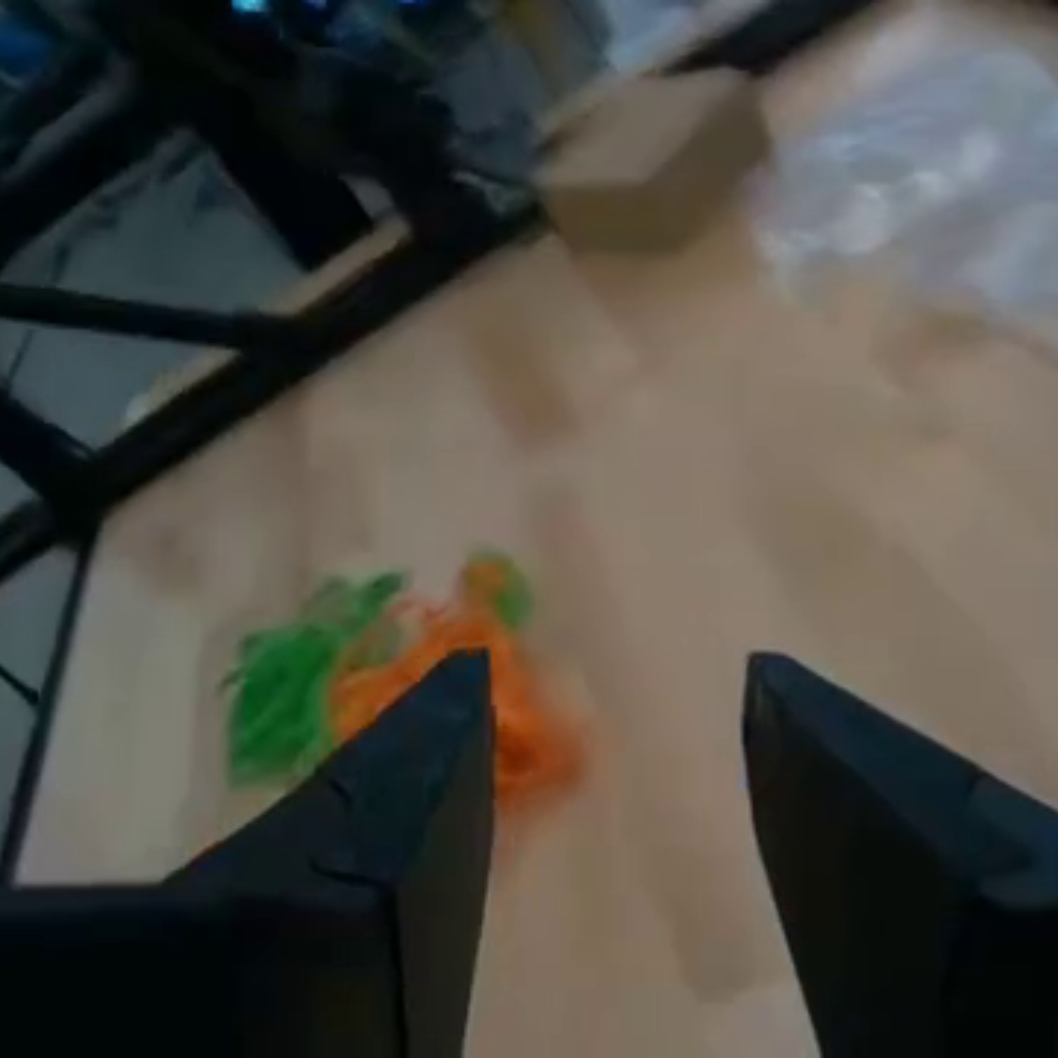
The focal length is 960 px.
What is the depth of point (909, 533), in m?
0.352
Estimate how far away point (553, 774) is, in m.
0.365
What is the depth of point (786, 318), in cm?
47.1
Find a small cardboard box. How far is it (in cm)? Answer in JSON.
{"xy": [648, 166], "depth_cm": 54.5}
